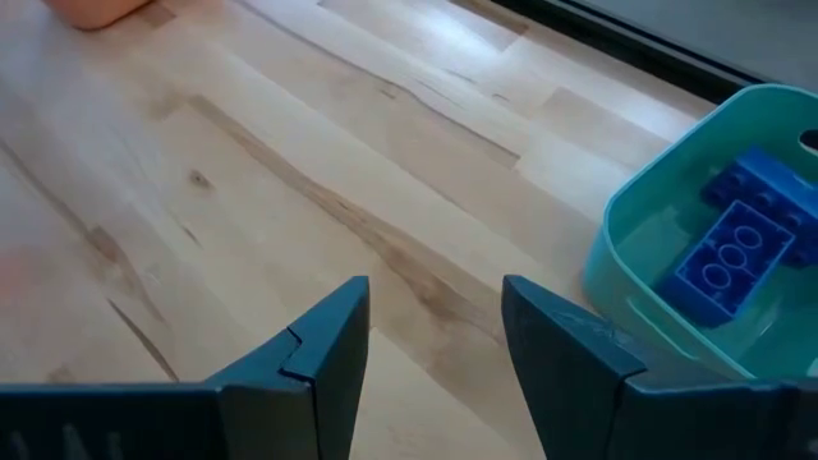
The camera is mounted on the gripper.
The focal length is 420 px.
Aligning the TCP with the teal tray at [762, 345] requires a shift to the right.
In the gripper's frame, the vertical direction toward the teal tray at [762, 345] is down.
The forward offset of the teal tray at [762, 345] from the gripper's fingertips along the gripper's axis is 77 mm.
